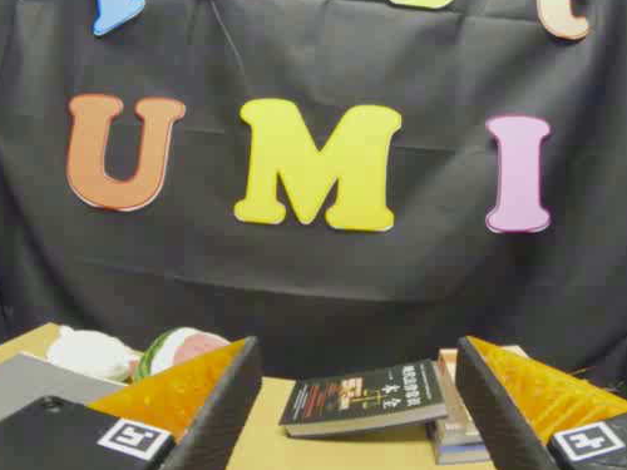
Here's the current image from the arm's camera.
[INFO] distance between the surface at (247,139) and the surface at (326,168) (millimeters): 197
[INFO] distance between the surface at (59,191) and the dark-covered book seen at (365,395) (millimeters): 914
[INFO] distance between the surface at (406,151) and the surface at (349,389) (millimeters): 583
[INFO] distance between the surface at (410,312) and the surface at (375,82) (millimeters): 608
